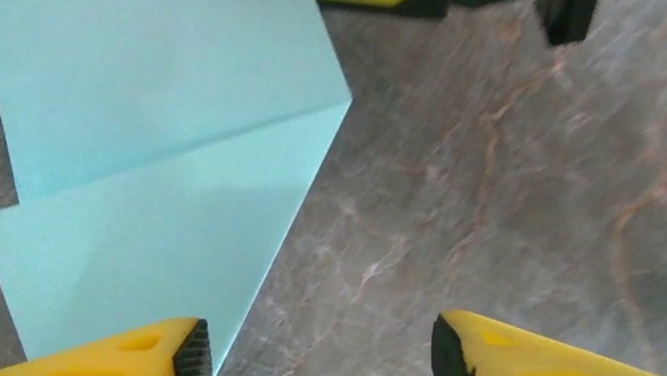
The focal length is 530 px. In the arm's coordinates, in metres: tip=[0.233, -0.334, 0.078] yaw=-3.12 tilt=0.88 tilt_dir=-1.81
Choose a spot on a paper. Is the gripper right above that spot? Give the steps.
Paper: at (171, 86)
Going straight down, the gripper lands at: (250, 348)
Error right in the image: about -0.030 m
Error up in the image: about 0.062 m
Image right, in the arm's axes = (cos(yaw), sin(yaw)) = (cos(-3.12), sin(-3.12)) = (-1.000, -0.022)
Image up, in the arm's axes = (-sin(yaw), cos(yaw)) = (0.022, -1.000)
Move = error right * image right + error up * image up = -0.030 * (-1.000, -0.022) + 0.062 * (0.022, -1.000) = (0.031, -0.061) m
Target = tip + move = (0.233, -0.334) + (0.031, -0.061) = (0.264, -0.395) m
Length of the move = sqrt(0.031^2 + (-0.061)^2) = 0.068 m
Lined up (within 0.02 m)? 0.068 >= 0.02, so no
